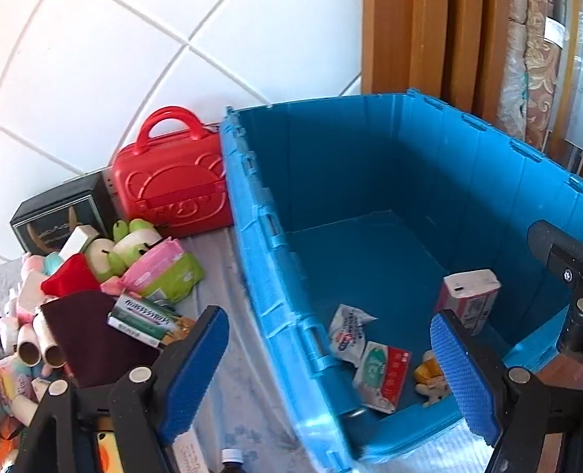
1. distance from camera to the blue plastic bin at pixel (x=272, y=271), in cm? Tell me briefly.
Looks like 20.1 centimetres.
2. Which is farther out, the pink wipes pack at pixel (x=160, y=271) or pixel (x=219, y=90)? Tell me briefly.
Pixel (x=219, y=90) lies farther out.
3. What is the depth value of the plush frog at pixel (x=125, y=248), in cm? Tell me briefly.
The depth is 55.9 centimetres.
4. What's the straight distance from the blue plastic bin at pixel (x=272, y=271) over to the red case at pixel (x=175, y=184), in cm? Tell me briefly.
About 50.8 centimetres apart.
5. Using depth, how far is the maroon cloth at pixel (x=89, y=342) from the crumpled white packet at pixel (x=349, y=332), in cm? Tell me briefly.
I get 40.4 centimetres.
